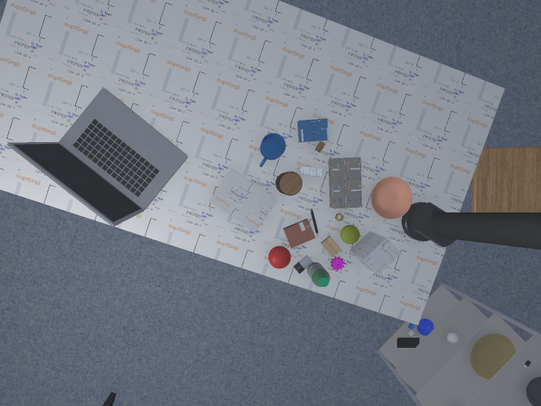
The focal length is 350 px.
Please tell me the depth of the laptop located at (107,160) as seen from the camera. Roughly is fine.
1.2 meters

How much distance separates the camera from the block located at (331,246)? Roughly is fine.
1.2 meters

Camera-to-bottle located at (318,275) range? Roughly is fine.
1.1 meters

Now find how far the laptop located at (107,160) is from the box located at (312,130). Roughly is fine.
0.7 meters

